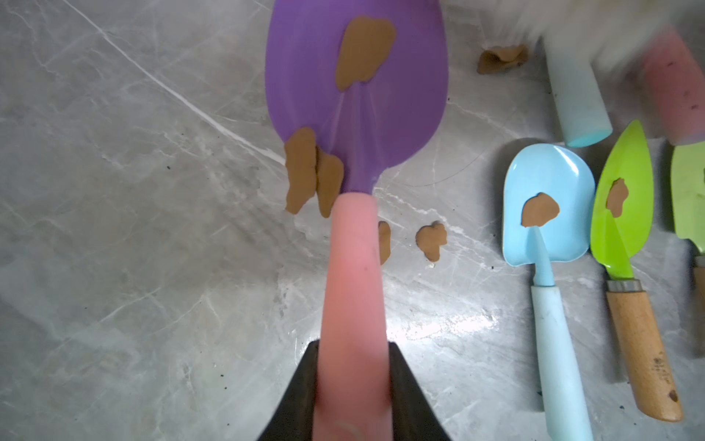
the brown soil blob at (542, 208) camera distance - 193 millimeters
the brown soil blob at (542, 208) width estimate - 29 millimeters
